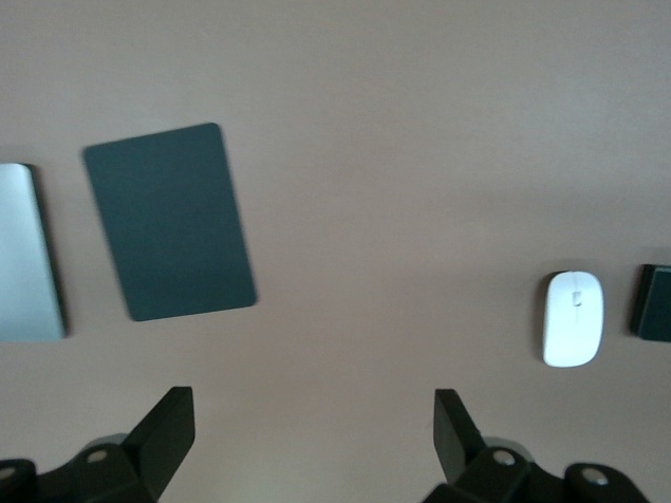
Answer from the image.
If you stretched a string from the spot at (104, 91) straight to the mouse located at (573, 318), how long would it be? [centimeters] -> 55.7 centimeters
Is the mouse located at (573, 318) farther from the camera than the spot at (202, 407), or is it the other way around? -> the spot at (202, 407)
How much extra depth does the spot at (339, 412) have over the spot at (104, 91)? [centimeters] -> 6.7 centimeters
i need the depth for the spot at (534, 331)
[centimeters] -> 46.6 centimeters
please estimate depth for the spot at (116, 221)
[centimeters] -> 46.5 centimeters
Give me the depth of the spot at (600, 258). [centimeters] -> 44.4 centimeters
What depth does the camera see the spot at (60, 331) at? [centimeters] -> 49.3 centimeters
